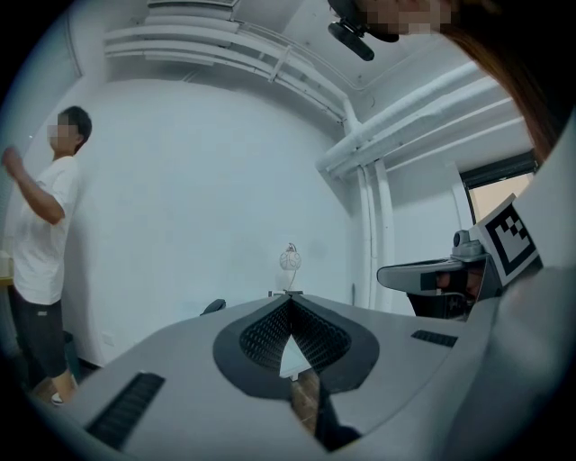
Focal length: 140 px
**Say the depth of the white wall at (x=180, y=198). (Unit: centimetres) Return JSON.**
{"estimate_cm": 69.6}

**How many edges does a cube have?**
A cube has twelve edges.

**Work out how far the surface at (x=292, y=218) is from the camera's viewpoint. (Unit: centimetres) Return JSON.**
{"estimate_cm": 108.1}

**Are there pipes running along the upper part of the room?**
Yes, there are

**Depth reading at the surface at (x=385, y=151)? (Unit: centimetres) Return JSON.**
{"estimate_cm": 91.6}

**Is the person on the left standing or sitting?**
Standing

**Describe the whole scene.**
A wide, fisheye view shows a plain room with pale walls and exposed pipes near the ceiling. A person in a white T-shirt and dark shorts is on the left, and part of another person's head is at the top right. Grey and black equipment fills the foreground, with a black-and-white square marker on the right.

